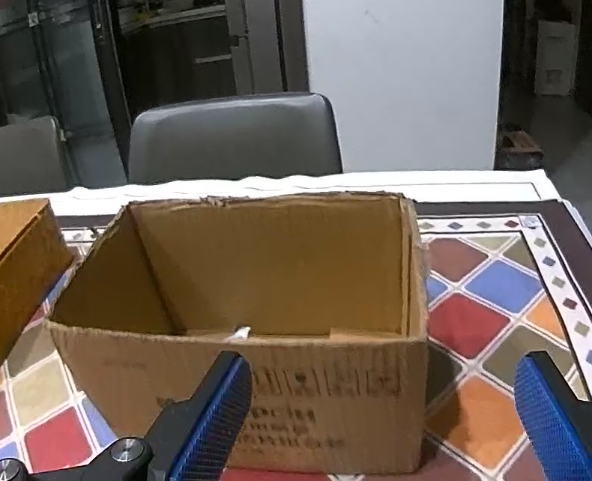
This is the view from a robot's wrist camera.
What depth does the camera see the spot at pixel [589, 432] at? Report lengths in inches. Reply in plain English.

Along the camera's viewing axis, the spot at pixel [589, 432] is 2.6 inches out.

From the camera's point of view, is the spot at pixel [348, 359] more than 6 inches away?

yes

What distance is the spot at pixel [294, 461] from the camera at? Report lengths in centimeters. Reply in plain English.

The depth of the spot at pixel [294, 461] is 29.8 centimeters.

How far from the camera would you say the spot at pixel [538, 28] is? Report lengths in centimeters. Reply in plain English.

The spot at pixel [538, 28] sits 280.7 centimeters from the camera.

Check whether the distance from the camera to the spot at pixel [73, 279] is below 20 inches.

yes

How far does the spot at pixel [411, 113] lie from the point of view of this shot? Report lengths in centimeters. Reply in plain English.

The spot at pixel [411, 113] is at a depth of 138.1 centimeters.

